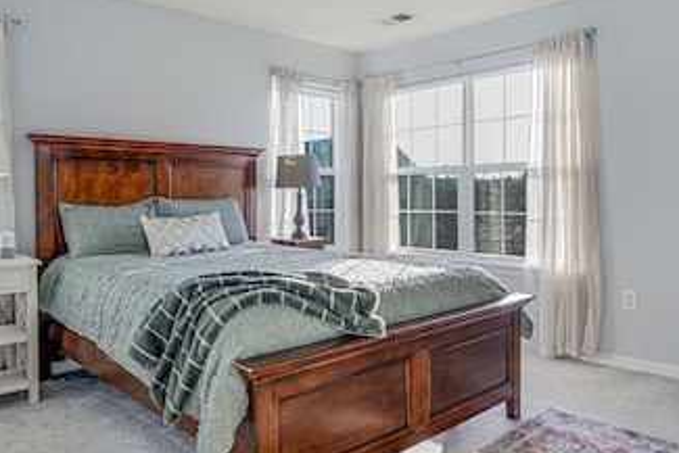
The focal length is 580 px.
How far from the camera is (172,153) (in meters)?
4.22

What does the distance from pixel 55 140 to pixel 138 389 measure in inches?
74.6

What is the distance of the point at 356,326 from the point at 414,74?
362cm

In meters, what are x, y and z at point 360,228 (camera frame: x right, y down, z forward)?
(0.18, 0.01, 5.76)

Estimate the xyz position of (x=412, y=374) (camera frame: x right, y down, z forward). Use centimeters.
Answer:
(29, 61, 248)

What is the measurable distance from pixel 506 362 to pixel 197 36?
10.8ft

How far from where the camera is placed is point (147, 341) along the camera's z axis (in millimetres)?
2325

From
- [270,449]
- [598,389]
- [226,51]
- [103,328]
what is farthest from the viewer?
[226,51]

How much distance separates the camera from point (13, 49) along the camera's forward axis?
3.54 meters

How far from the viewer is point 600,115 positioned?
4.18 meters

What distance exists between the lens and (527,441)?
2886mm

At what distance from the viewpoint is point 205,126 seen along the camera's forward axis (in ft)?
15.0

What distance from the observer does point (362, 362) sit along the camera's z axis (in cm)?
225

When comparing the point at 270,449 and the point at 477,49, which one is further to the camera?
the point at 477,49

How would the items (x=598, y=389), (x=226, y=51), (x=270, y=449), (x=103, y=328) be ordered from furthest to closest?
(x=226, y=51) > (x=598, y=389) > (x=103, y=328) > (x=270, y=449)

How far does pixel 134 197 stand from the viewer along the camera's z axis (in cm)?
403

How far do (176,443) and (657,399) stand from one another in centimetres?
267

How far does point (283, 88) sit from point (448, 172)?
1.64 m

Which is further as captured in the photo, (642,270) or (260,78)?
(260,78)

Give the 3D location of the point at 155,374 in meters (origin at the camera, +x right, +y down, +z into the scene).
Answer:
(-0.72, 0.58, 2.25)

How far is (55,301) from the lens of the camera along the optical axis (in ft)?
11.0

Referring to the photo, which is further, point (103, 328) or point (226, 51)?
point (226, 51)

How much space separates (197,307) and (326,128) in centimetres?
386
